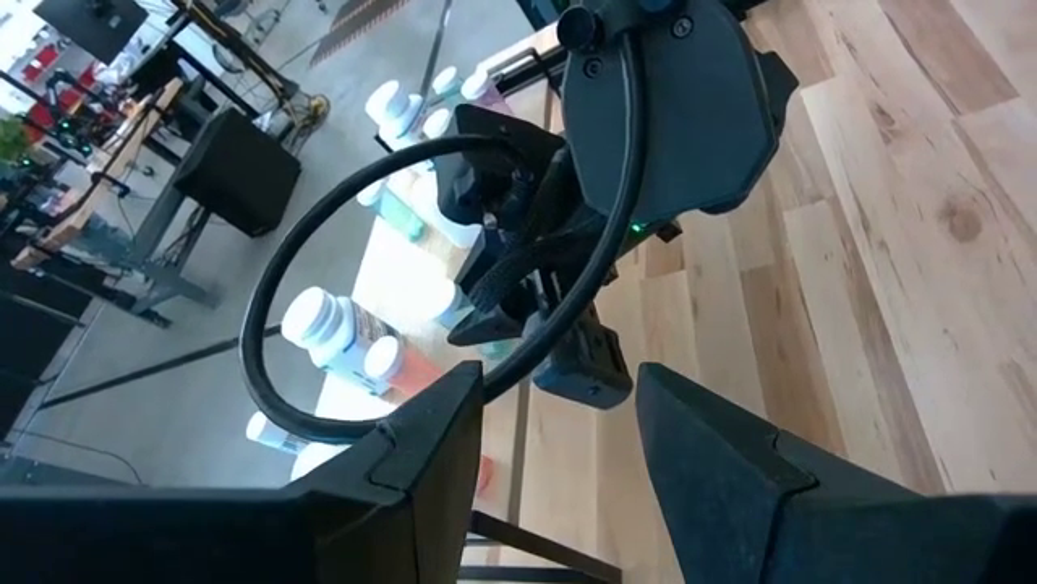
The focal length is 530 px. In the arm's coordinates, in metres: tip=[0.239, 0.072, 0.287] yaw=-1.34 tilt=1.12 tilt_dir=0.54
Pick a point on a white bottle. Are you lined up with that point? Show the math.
White bottle: at (329, 326)
Spot straight below the gripper: below the image
Offset right in the image ≈ -0.211 m
Offset up in the image ≈ 0.144 m
Image right, in the arm's axes = (cos(yaw), sin(yaw)) = (cos(-1.34), sin(-1.34)) = (0.229, -0.973)
Image up, in the arm's axes = (-sin(yaw), cos(yaw)) = (0.973, 0.229)
Move = offset right × image right + offset up × image up = -0.211 × (0.229, -0.973) + 0.144 × (0.973, 0.229) = (0.092, 0.238) m
Target = tip + move = (0.239, 0.072) + (0.092, 0.238) = (0.331, 0.310) m
Distance to move = √(0.092² + 0.238²) = 0.255 m
Lined up (within 0.02 m)? 0.255 ≥ 0.02, so no
